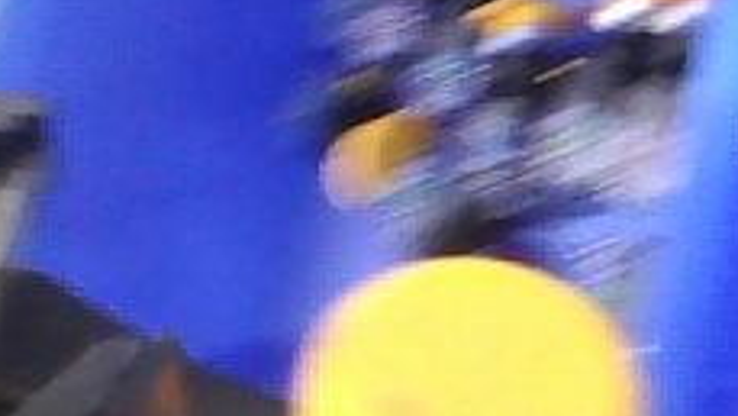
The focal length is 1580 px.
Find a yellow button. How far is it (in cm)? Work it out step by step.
Location: (465, 391)
Opposite edges: (294, 411), (646, 411)
Span in the image = 646 - 294 = 352 px
True span ≈ 4.0 cm
Distance = focal length * true span / span in the image = 1580 * 4.0 / 352 = 18.0 cm
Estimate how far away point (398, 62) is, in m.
0.617
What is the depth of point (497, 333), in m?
0.186
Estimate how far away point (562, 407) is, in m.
0.181
